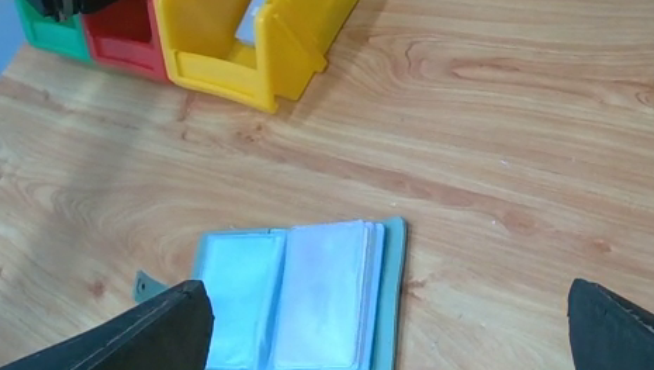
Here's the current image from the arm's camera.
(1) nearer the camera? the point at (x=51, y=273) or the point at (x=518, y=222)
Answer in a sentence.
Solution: The point at (x=518, y=222) is closer to the camera.
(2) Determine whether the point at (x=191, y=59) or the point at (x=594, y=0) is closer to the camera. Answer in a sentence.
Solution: It looks like the point at (x=594, y=0) is nearer.
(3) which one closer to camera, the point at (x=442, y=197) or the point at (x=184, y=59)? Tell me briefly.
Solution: The point at (x=442, y=197), it seems.
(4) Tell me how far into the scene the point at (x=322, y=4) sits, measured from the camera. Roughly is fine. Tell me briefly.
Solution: Close to 46 centimetres.
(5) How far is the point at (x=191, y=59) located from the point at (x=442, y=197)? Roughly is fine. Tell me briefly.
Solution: Approximately 23 centimetres.
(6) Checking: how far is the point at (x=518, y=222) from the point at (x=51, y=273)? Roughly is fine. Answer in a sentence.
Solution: I'd say 39 centimetres.
